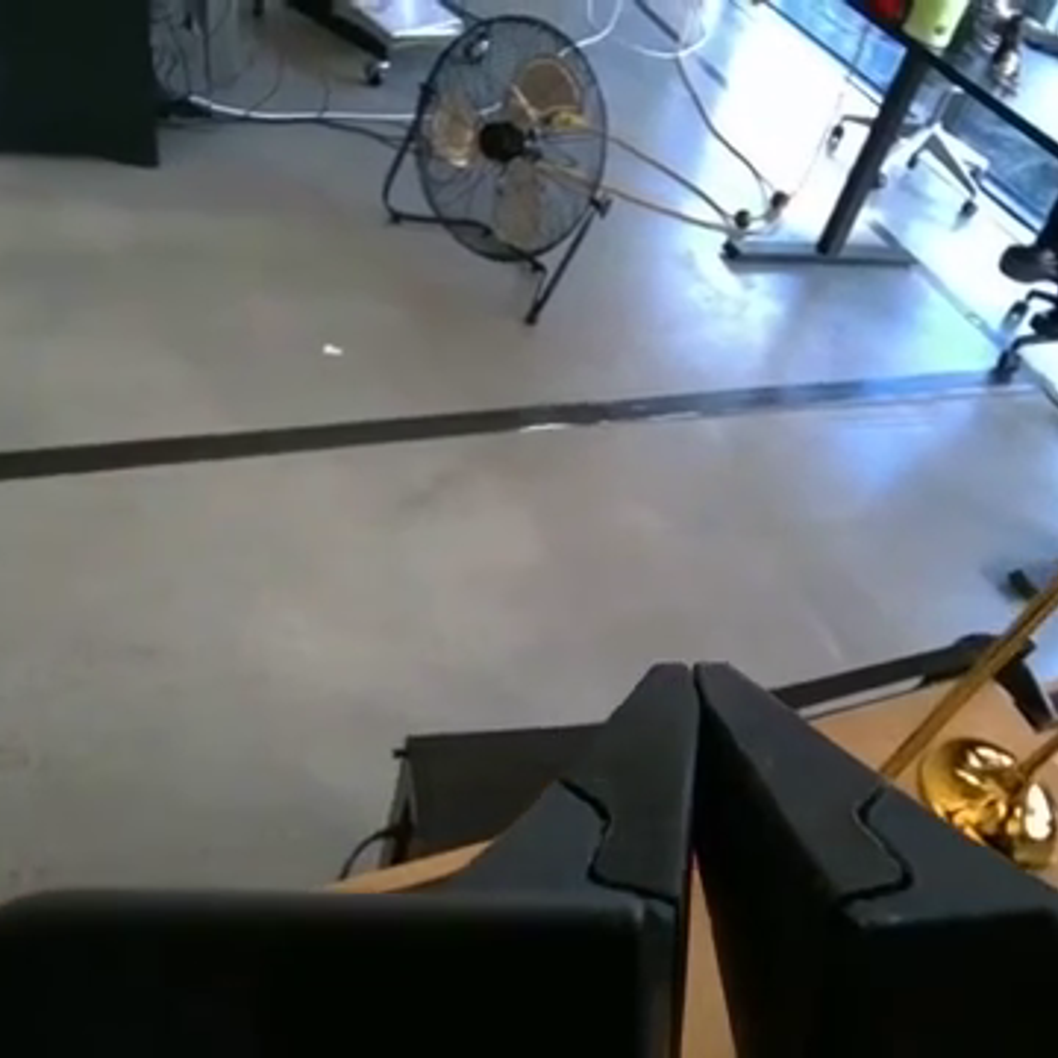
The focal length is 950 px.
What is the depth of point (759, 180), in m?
3.348
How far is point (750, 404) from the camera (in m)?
2.384
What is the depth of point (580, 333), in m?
2.380
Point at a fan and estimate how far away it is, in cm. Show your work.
Position in the image: (506, 142)
Edges: (421, 100), (604, 213)
Apparent span = √((604 - 421)² + (213 - 100)²) = 215 px
Physical span ≈ 52.6 cm
Distance = focal length × physical span / apparent span = 950 × 52.6 / 215 = 232.4 cm
